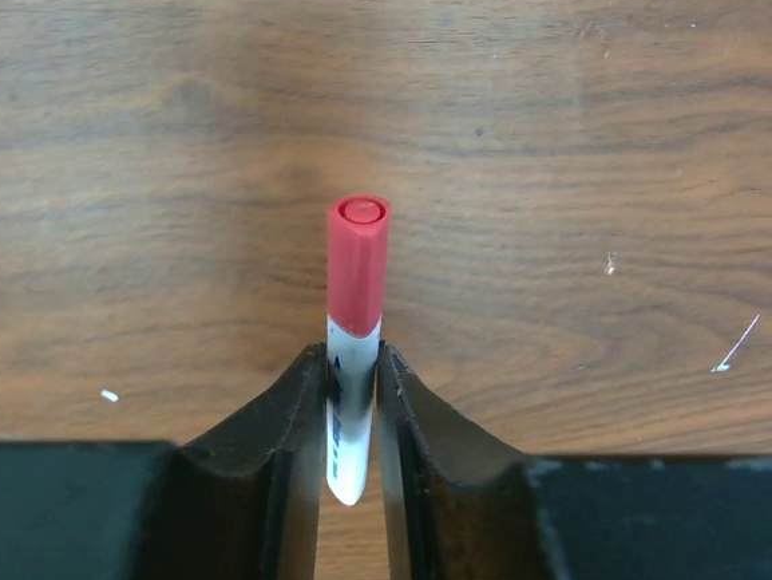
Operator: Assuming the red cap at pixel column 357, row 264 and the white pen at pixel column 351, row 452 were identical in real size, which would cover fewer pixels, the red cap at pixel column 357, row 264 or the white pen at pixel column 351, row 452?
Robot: The white pen
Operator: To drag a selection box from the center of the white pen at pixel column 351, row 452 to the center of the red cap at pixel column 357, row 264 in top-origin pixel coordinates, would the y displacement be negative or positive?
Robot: Negative
